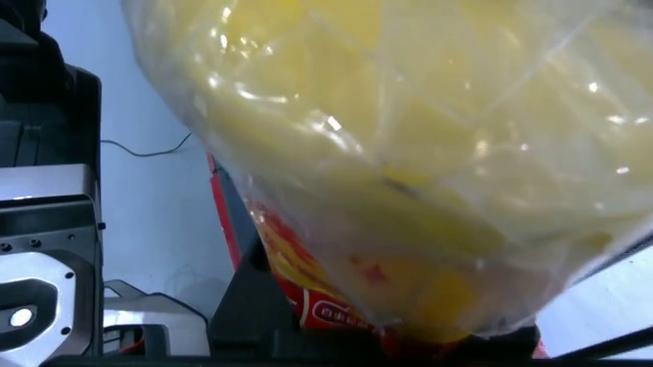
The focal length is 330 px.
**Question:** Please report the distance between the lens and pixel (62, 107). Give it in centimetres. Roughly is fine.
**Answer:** Approximately 50 cm

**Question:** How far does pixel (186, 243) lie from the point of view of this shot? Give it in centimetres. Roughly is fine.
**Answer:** Approximately 113 cm

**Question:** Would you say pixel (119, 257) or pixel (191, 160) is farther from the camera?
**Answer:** Pixel (191, 160)

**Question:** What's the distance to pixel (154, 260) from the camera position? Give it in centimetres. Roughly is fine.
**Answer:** Approximately 109 cm

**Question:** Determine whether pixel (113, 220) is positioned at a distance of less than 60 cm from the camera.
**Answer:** No

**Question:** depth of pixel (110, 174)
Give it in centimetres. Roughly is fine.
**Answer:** Approximately 128 cm

